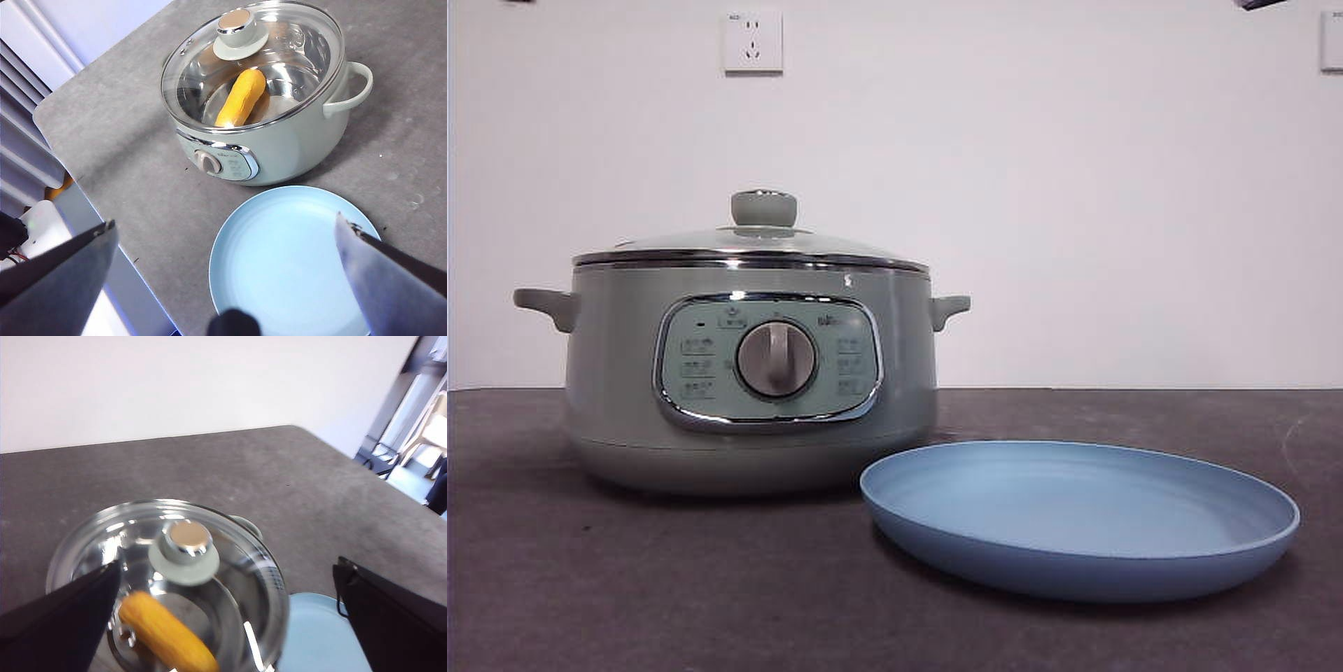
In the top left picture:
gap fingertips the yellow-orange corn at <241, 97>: 340 mm
